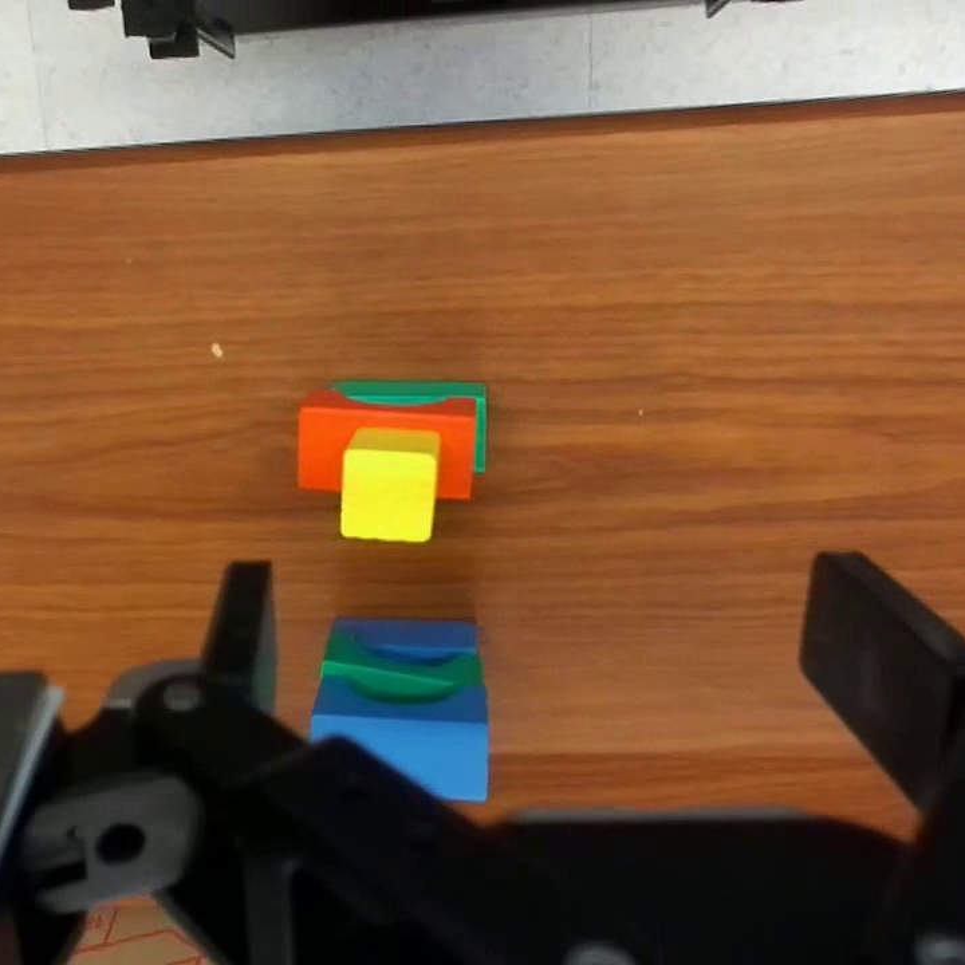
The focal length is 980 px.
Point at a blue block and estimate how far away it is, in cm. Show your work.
Position in the image: (416, 641)
Edge pixels: (354, 639), (476, 642)
Span in pixels = sqrt((476 - 354)**2 + (642 - 639)**2) = 122 px
Real span ~ 4.8 cm
Distance = focal length * real span / span in pixels = 980 * 4.8 / 122 = 38.6 cm
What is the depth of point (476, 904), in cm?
7.4
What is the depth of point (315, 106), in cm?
105.8
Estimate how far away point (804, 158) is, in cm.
34.6
